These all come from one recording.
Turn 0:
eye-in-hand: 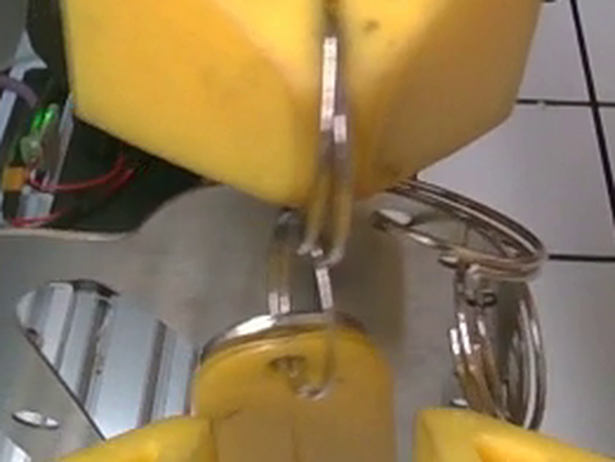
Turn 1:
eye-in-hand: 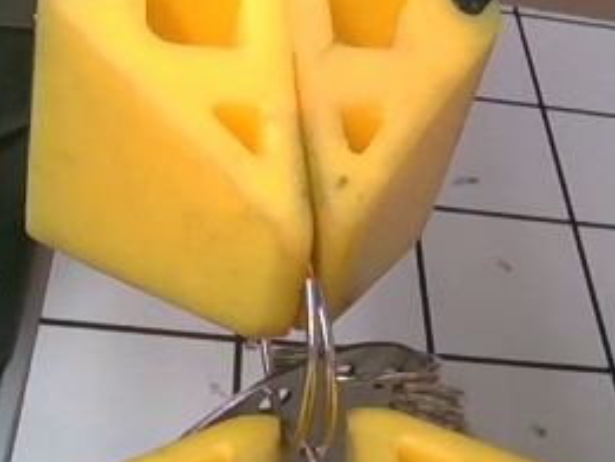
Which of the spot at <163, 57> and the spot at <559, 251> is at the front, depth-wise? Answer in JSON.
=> {"estimate": "spot at <163, 57>"}
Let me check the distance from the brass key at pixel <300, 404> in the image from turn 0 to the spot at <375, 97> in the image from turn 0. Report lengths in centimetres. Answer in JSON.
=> {"estimate_cm": 4.4}
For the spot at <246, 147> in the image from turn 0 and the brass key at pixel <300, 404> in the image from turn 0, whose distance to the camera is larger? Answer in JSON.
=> {"estimate": "brass key at pixel <300, 404> in the image from turn 0"}
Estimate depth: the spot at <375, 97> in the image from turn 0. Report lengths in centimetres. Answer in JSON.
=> {"estimate_cm": 7.4}
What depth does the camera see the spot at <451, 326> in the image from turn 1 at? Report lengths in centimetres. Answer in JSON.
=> {"estimate_cm": 50.4}
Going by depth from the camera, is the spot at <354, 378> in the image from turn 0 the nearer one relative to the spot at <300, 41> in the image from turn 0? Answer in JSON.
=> {"estimate": false}
